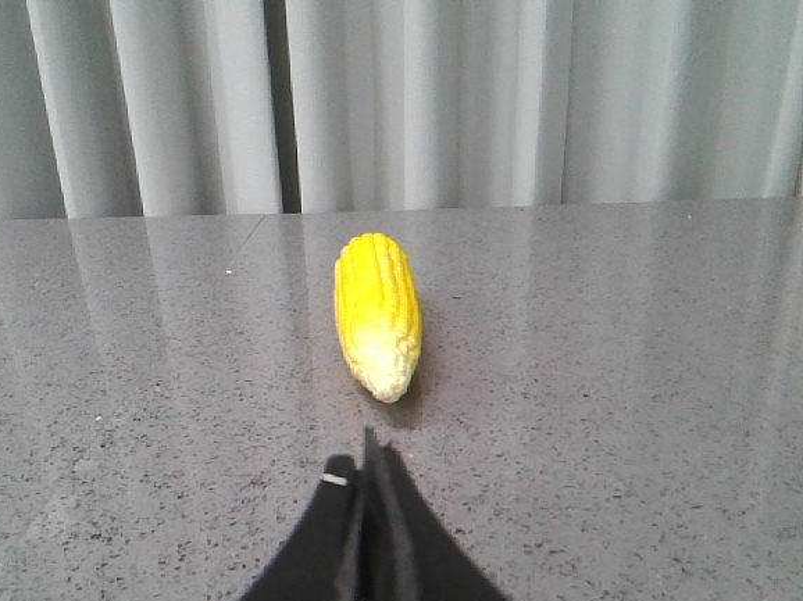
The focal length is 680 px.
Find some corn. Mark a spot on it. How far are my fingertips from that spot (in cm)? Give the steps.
Where the fingertips would meet: at (371, 504), depth ≈ 11.7 cm
Corn: at (375, 294), depth ≈ 36.5 cm
Forward = object depth − fingertip depth = 36.5 − 11.7 = 24.8 cm
Right of the fingertips ≈ 0.9 cm
Down from the fingertips ≈ -4.4 cm
Distance = √(forward² + right² + down²) = √(24.8² + 0.9² + (-4.4)²) = 25.2 cm
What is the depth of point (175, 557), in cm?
24.6
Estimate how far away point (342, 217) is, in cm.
72.7
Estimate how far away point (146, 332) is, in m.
0.444
